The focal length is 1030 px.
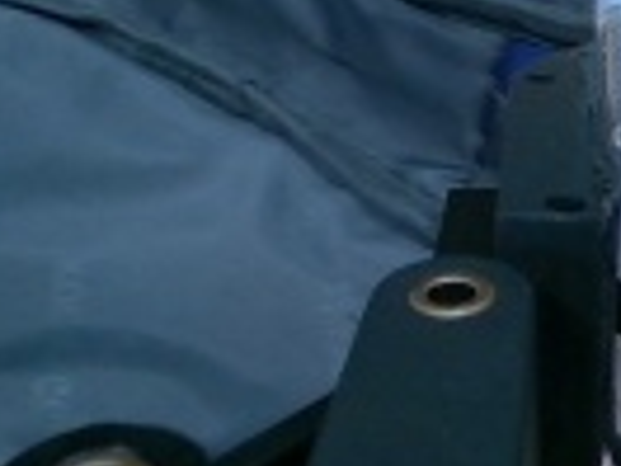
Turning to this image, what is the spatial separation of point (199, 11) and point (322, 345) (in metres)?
0.084

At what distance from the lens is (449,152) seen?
209mm

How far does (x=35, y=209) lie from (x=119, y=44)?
1.67 inches

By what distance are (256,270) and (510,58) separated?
0.063 m

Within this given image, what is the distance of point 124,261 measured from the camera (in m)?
0.213

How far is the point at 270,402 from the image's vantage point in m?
0.193

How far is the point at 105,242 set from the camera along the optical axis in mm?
216

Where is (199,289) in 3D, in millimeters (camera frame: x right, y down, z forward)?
(-20, 10, 207)

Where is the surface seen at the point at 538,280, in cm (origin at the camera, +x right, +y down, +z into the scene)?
(1.7, 0.4, 7.7)

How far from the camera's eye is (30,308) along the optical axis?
21.0 centimetres

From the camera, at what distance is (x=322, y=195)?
21.4cm

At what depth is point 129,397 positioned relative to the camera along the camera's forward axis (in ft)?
0.644

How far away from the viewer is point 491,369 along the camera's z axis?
0.065m

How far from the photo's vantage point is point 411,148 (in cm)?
21.3

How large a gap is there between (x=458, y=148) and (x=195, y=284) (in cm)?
5.7

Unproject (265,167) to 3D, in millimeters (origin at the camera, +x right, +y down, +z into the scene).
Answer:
(-8, -14, 219)

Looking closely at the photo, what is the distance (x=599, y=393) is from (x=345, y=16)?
0.474 feet
